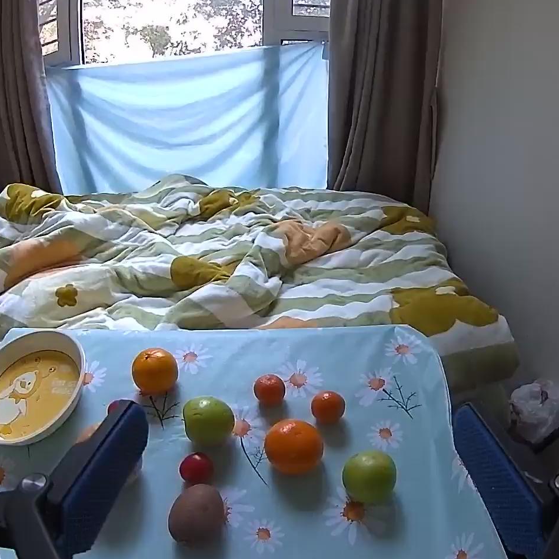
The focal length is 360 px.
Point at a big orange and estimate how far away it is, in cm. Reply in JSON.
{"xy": [292, 443], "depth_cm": 32.7}
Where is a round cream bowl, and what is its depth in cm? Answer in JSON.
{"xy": [37, 340], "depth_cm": 44.0}
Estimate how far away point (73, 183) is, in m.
1.471
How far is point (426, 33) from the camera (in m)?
1.052
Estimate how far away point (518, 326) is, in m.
0.871
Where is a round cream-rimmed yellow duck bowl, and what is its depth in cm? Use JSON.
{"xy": [27, 388], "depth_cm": 39.1}
